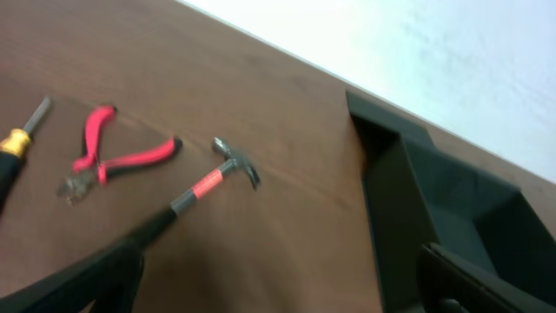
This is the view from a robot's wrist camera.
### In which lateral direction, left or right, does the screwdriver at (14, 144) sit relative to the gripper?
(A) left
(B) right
(A)

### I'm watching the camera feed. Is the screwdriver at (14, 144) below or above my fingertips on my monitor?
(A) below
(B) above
(B)

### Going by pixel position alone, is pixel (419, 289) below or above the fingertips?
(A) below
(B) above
(A)

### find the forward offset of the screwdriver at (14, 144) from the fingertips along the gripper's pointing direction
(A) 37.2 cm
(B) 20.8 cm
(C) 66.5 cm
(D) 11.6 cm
(D)

